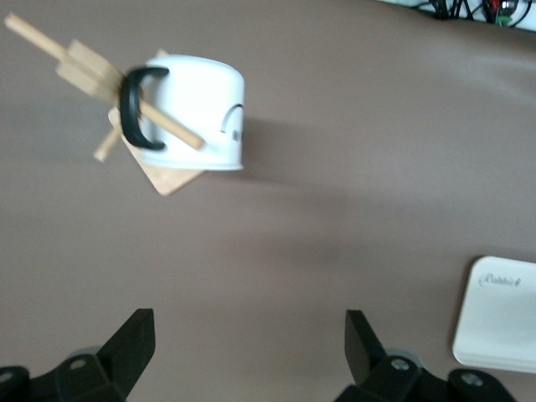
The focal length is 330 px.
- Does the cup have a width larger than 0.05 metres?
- yes
